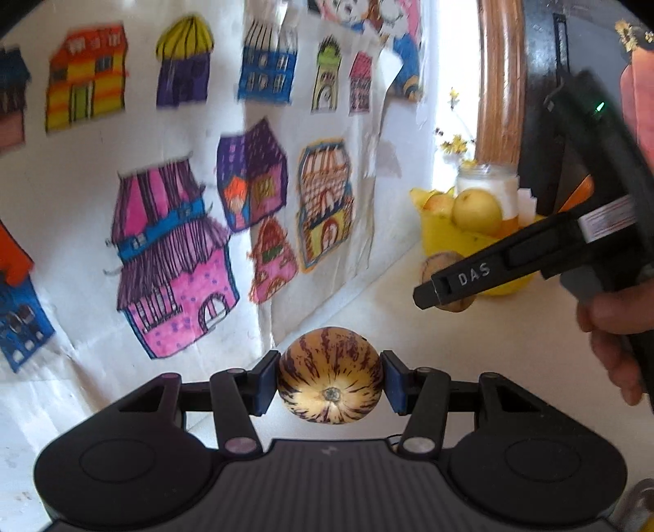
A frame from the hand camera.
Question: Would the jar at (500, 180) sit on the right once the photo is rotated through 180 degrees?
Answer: no

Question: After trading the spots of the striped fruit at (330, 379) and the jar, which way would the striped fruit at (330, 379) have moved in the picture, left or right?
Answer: right

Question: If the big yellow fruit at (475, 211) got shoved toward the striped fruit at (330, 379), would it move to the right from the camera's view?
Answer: no

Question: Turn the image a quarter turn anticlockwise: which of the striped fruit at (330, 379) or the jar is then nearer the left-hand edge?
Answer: the jar

